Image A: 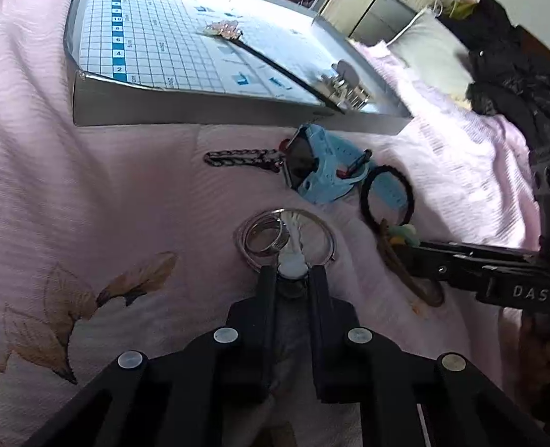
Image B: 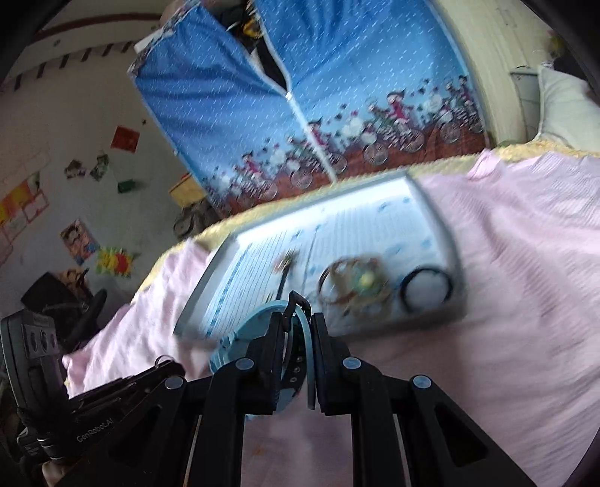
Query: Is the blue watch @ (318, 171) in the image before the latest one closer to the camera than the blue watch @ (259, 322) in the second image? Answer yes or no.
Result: No
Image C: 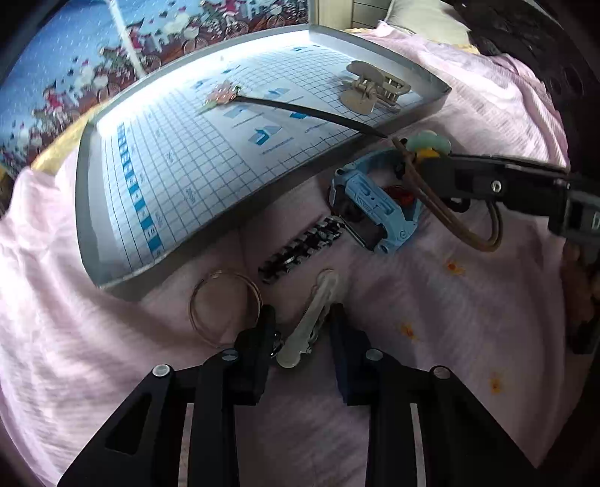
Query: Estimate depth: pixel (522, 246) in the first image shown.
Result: 12.8 inches
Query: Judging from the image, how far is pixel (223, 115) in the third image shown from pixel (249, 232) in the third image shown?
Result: 4.8 inches
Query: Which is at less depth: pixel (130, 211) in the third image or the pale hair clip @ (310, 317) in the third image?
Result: The pale hair clip @ (310, 317) in the third image
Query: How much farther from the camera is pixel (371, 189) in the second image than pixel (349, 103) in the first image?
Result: 2.0 inches
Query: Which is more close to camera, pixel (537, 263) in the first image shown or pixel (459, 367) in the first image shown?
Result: Pixel (459, 367) in the first image shown
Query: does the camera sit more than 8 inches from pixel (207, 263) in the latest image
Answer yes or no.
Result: No
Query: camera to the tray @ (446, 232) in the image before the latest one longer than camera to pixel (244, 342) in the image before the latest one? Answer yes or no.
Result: Yes
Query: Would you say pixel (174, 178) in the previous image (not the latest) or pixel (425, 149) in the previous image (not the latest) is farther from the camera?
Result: Pixel (174, 178) in the previous image (not the latest)
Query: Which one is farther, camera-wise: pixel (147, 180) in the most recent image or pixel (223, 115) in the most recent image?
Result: Pixel (223, 115) in the most recent image
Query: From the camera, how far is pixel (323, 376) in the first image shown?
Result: 2.8 inches
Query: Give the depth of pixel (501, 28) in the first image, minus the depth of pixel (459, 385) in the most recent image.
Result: 30.2 inches
